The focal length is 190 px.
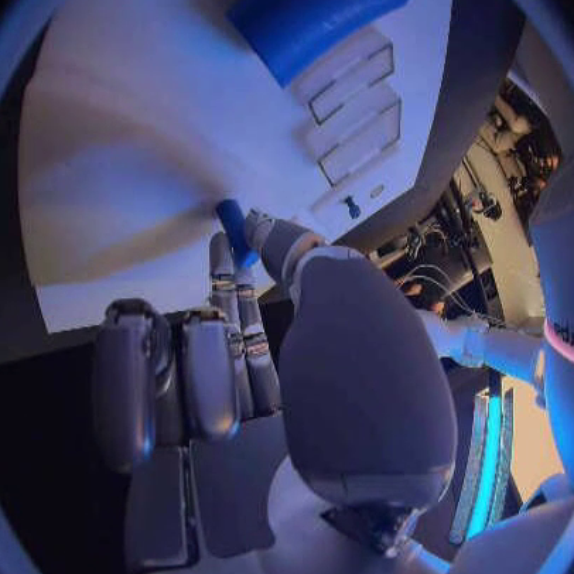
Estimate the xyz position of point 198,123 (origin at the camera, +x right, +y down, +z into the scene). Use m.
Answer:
(-0.046, -0.069, 0.080)

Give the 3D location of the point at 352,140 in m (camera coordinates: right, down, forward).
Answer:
(0.047, -0.085, 0.117)

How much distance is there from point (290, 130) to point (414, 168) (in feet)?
0.753

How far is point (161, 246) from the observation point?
0.142 meters

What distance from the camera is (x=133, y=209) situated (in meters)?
0.095

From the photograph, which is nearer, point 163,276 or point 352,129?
point 352,129

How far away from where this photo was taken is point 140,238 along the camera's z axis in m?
0.118

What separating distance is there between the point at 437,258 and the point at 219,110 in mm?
1593

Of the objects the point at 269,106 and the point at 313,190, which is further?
the point at 313,190

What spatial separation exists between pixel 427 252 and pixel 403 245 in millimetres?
229

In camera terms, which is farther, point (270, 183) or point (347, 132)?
point (270, 183)

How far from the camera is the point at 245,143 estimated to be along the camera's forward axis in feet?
0.347

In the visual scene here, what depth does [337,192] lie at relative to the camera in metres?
0.193

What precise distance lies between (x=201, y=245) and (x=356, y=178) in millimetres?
169

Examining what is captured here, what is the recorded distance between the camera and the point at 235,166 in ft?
0.385

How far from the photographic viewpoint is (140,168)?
0.258 ft

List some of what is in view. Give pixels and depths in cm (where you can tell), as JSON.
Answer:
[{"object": "cylinder", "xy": [320, 13]}, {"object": "board", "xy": [136, 150], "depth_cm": 7.0}]

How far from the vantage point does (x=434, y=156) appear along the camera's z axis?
214 mm
